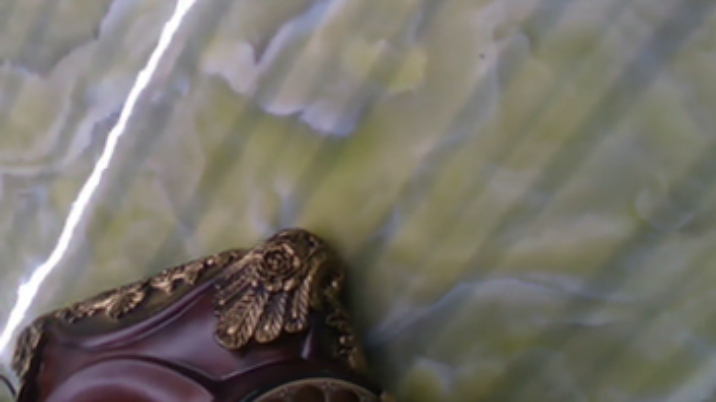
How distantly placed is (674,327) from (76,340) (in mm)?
251

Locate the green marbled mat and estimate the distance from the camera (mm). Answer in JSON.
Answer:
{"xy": [587, 135], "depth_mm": 354}

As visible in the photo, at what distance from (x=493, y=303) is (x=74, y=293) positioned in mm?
220

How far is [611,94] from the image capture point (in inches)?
13.70

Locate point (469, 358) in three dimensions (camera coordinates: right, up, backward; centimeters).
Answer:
(4.6, -6.6, -38.6)

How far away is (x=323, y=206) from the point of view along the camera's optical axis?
15.78 inches

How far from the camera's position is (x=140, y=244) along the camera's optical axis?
44.2cm

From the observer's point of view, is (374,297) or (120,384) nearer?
(120,384)

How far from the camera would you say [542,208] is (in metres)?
0.364

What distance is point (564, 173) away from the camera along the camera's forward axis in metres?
0.359

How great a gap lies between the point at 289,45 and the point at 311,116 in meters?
0.031

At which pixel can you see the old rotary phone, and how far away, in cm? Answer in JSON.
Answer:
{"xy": [171, 390], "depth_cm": 35.8}

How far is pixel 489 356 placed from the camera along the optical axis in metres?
0.382

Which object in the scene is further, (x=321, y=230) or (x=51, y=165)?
(x=51, y=165)

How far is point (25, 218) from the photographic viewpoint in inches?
18.46

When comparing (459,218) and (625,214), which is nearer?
(625,214)

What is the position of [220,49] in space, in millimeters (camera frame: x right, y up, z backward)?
(-61, 67, -407)

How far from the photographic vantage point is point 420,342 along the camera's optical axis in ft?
1.291

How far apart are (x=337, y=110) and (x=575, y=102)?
9.6 centimetres
